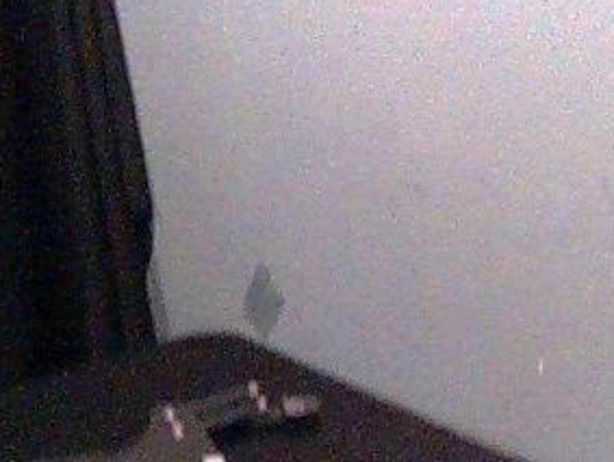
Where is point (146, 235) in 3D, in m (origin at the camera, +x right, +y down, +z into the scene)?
(-0.177, 0.006, 0.985)

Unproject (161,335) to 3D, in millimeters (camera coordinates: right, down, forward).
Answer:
(-169, 124, 1030)

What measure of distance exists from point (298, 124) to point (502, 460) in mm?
322

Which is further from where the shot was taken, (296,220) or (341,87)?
(296,220)

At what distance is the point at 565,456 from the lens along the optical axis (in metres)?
0.561

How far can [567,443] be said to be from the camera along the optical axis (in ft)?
1.832

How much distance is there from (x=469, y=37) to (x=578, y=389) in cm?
24.1

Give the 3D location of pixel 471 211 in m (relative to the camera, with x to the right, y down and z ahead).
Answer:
(0.115, -0.013, 0.587)

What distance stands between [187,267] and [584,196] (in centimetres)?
52.6

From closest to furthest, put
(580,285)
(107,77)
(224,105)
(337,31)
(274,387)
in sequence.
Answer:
(580,285) < (337,31) < (274,387) < (224,105) < (107,77)

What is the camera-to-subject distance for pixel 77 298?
3.150ft

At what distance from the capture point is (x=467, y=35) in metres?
0.560

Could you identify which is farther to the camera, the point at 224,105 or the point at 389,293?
the point at 224,105

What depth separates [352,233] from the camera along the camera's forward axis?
700 millimetres

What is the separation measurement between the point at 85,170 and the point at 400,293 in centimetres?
42.1

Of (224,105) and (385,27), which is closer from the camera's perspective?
(385,27)

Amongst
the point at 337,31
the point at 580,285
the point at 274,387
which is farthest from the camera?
the point at 274,387

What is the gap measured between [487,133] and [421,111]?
62 mm

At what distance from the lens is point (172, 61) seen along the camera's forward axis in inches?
34.36

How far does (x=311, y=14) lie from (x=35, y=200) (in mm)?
420

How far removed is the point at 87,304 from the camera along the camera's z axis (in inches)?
37.64

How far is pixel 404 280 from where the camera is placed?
65.9 centimetres

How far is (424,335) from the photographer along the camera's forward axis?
65.4cm
